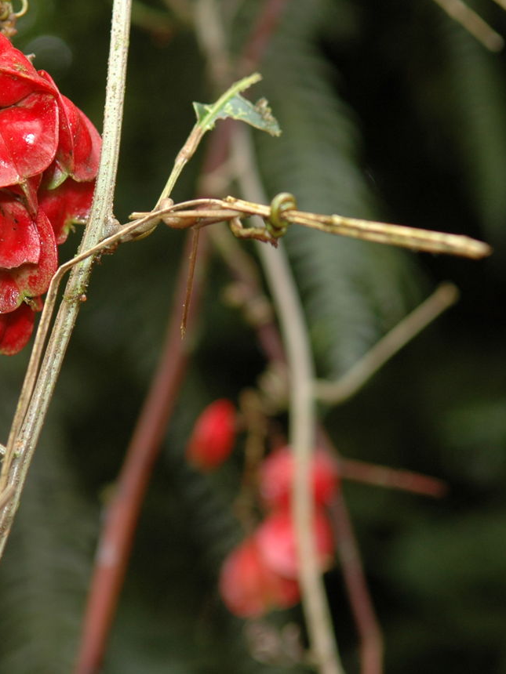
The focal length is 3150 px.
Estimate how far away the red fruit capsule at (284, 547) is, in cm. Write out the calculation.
Edge pixels: (256, 542), (332, 542)
Real size ≈ 2.2 cm
Size in pixels = 332 − 256 = 76 px
Distance from the camera = focal length × real size ÷ size in pixels = 3150 × 2.2 ÷ 76 = 91.2 cm
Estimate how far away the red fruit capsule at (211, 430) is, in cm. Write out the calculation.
Edge pixels: (227, 398), (200, 471)
Real size ≈ 2.3 cm
Size in pixels = √((227 − 200)² + (471 − 398)²) = 78 px
Distance from the camera = focal length × real size ÷ size in pixels = 3150 × 2.3 ÷ 78 = 92.9 cm
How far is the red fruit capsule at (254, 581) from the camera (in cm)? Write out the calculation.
Edge pixels: (240, 543), (295, 603)
Real size ≈ 2.4 cm
Size in pixels = √((295 − 240)² + (603 − 543)²) = 81 px
Distance from the camera = focal length × real size ÷ size in pixels = 3150 × 2.4 ÷ 81 = 93.3 cm
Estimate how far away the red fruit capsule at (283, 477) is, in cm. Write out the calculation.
Edge pixels: (259, 477), (337, 477)
Real size ≈ 2.3 cm
Size in pixels = 337 − 259 = 78 px
Distance from the camera = focal length × real size ÷ size in pixels = 3150 × 2.3 ÷ 78 = 92.9 cm
